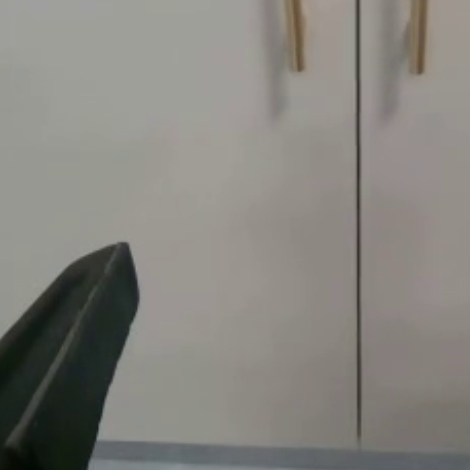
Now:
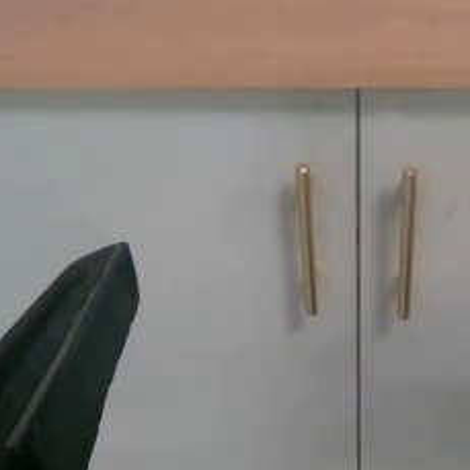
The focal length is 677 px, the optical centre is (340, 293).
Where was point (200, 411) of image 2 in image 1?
[162, 247]
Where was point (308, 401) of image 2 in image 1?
[296, 228]
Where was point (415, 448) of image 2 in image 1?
[427, 299]
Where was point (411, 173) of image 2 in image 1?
out of view
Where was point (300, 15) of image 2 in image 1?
out of view
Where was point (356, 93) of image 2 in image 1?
out of view
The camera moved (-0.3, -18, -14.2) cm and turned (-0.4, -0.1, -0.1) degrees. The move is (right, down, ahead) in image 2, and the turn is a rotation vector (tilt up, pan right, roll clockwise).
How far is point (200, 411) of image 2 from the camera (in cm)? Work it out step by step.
Match in image 1: (162, 247)
Lens distortion: small
With the camera's turn undone = (162, 247) rotated by (0.4, 0.1, 0.1) degrees = (163, 242)
Parallax in y = 242 − 411 = -169 px
Pixels from centre = 242 − 293 = -51 px
Depth = (focal length × move down − pixels from centre × move ahead) ÷ parallax = (677 × (-18) − (-51) × (-14.2)) ÷ (-169) = (-12186 − 724.2) ÷ (-169) = -12910.2 ÷ (-169) = 76.4 cm
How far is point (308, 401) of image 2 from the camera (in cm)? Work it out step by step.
Match in image 1: (296, 228)
Lens distortion: small
With the camera's turn undone = (296, 228) rotated by (0.4, 0.1, 0.1) degrees = (297, 223)
Parallax in y = 223 − 401 = -178 px
Pixels from centre = 223 − 293 = -70 px
Depth = (focal length × move down − pixels from centre × move ahead) ÷ parallax = (677 × (-18) − (-70) × (-14.2)) ÷ (-178) = (-12186 − 994) ÷ (-178) = -13180 ÷ (-178) = 74.0 cm
